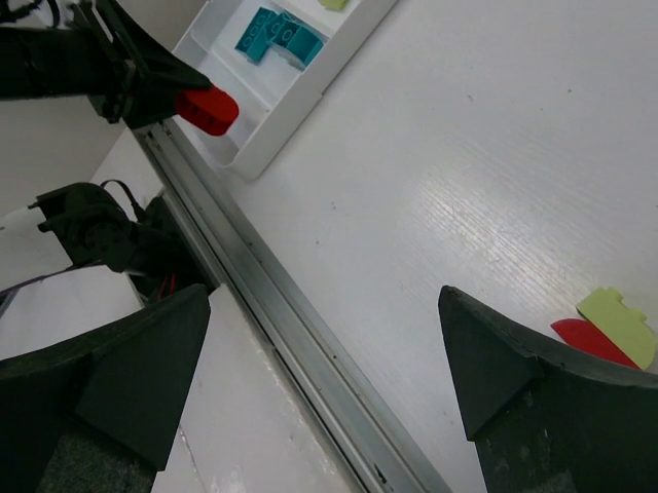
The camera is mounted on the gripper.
* **forward end effector travel left to the tray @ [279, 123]:** 0.303 m.
* **distance from camera to the metal rail:** 0.402 m.
* **fingers to the lime lego @ [619, 324] forward along the approach axis:** 0.033 m.
* **axial distance tip to the red lego @ [595, 342]:** 0.027 m.
